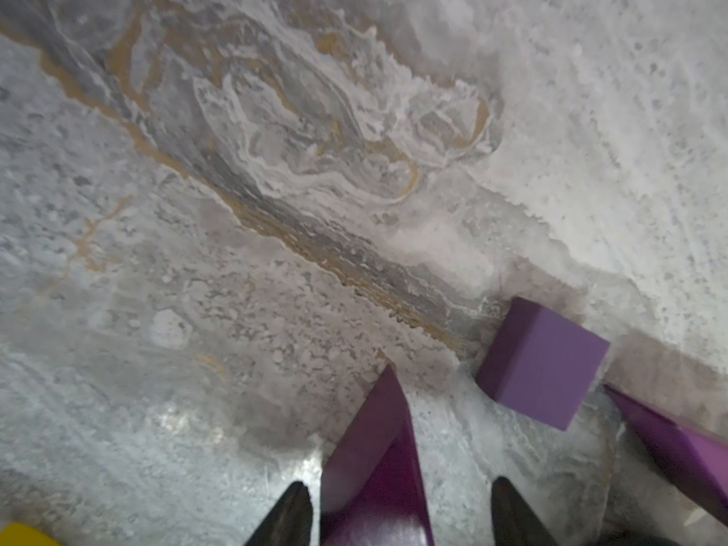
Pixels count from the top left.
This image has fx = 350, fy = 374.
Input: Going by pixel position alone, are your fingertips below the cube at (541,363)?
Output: yes
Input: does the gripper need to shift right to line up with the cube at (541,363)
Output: yes
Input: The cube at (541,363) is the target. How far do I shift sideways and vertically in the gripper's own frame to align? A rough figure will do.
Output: right: 4 cm / up: 3 cm
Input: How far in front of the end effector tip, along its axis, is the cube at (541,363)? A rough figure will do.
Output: approx. 2 cm
